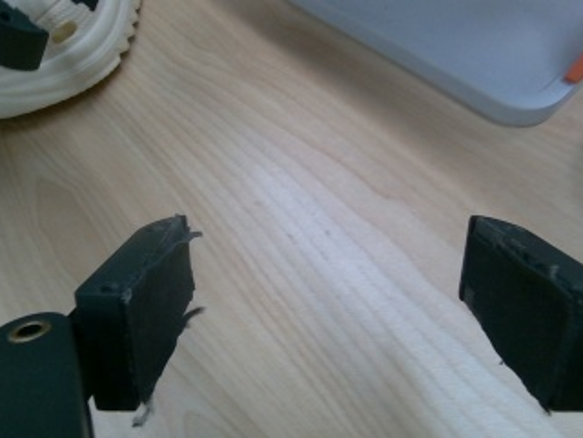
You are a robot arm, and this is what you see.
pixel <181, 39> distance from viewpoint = 27 centimeters
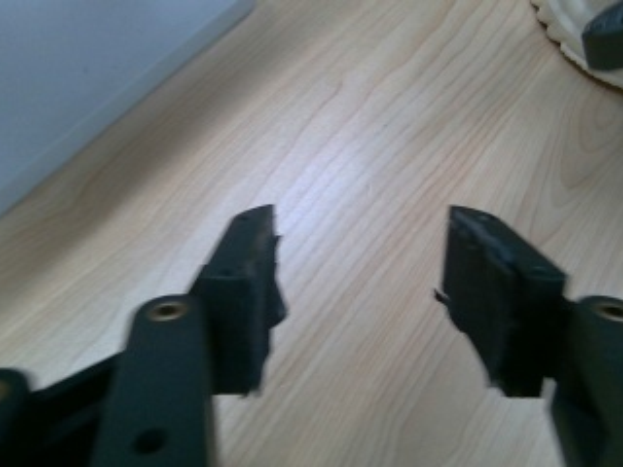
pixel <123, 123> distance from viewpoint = 21 centimeters
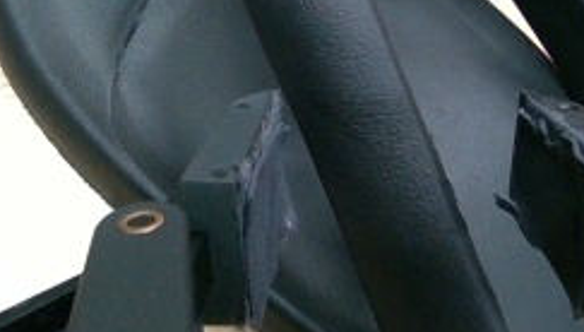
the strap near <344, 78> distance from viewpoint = 7 centimeters
